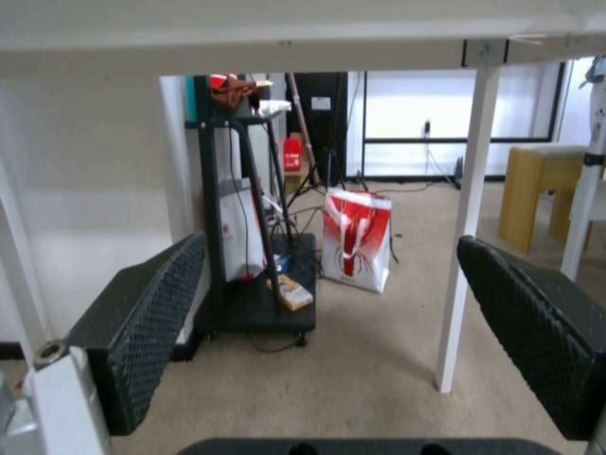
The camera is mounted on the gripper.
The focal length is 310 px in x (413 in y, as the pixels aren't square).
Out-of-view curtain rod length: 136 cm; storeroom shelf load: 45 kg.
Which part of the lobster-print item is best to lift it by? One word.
Top
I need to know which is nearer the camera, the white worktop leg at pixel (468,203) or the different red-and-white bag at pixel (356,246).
Pretty sure it's the white worktop leg.
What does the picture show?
A view from under a white table shows a room with a black rack, a red and white bag on the floor, and a wooden piece of furniture on the right.
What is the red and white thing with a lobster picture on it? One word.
Bag
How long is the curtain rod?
The curtain rod is 136 cm long.
